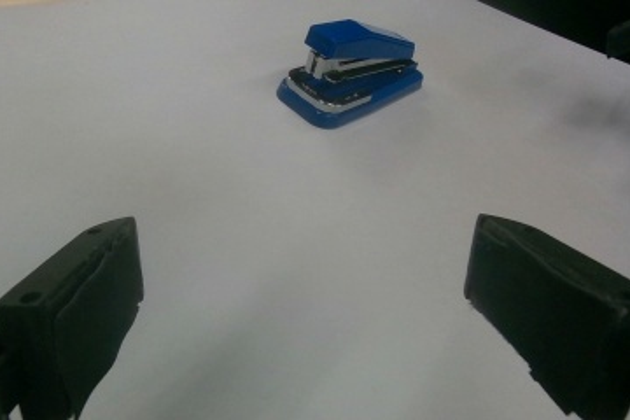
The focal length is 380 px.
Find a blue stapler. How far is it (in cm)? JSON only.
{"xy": [357, 74], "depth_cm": 27.5}
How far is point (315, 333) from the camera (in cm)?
16.5
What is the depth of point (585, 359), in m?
0.063
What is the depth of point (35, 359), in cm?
6.1
